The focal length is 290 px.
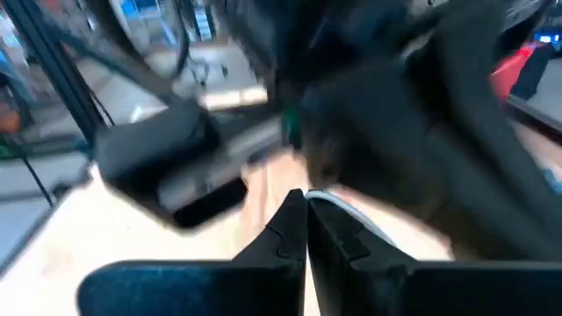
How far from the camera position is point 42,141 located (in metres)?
0.56

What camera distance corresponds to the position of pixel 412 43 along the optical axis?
0.07 m

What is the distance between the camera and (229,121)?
0.325 feet

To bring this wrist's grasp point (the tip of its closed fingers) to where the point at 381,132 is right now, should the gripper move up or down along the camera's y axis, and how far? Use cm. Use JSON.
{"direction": "up", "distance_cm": 2.5}

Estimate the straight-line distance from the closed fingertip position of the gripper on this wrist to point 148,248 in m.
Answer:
0.28

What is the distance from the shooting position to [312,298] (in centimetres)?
25.6

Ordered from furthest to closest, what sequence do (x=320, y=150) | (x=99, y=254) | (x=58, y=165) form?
(x=58, y=165), (x=99, y=254), (x=320, y=150)

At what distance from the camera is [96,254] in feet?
1.09

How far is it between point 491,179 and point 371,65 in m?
0.04

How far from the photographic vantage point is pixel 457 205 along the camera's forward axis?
0.234ft

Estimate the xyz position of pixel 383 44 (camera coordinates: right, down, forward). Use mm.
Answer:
(29, -31, 79)

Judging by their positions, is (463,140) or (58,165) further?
(58,165)

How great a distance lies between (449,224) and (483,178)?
16 mm

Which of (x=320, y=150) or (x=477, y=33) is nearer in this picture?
(x=477, y=33)

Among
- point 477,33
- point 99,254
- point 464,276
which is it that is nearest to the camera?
point 464,276

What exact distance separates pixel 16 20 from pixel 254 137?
522mm

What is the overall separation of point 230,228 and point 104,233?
0.17 meters

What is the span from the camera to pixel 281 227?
7.4cm

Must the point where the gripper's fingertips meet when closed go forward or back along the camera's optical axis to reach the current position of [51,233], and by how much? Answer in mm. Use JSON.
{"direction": "forward", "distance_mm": 262}

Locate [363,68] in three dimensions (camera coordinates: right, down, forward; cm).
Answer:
(2.3, -2.4, 7.8)

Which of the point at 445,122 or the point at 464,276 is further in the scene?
the point at 445,122

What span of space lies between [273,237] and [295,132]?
0.04 m

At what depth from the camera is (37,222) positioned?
15.50 inches

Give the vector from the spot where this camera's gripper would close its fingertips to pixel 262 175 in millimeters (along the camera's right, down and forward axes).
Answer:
(-35, 6, 297)

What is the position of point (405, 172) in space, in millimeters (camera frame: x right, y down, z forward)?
(33, 4, 75)

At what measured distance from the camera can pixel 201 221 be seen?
10.7 cm

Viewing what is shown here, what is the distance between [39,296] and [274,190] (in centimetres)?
27.6
